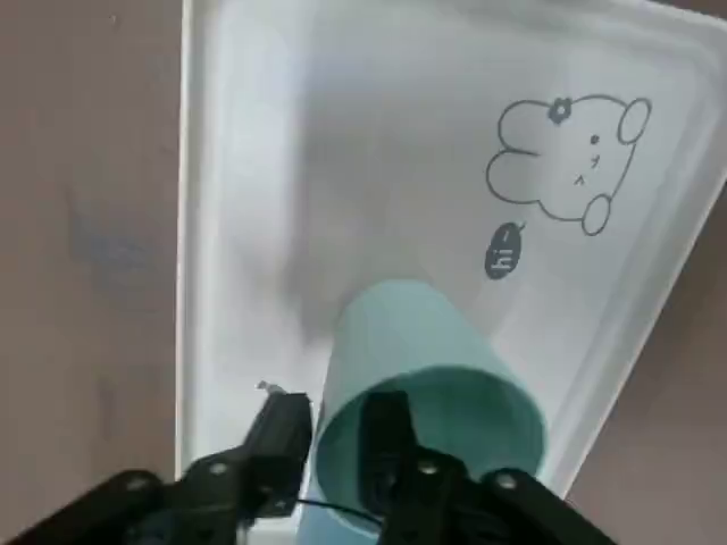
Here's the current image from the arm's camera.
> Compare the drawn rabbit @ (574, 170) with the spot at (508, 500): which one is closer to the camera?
The spot at (508, 500).
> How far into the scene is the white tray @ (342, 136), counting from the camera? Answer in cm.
17.5 cm.
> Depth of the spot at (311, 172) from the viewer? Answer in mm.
180 mm.
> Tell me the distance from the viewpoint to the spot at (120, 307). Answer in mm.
200 mm.
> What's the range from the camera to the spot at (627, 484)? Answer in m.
0.273 m.
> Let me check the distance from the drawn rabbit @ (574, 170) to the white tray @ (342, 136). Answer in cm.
10.0 cm.
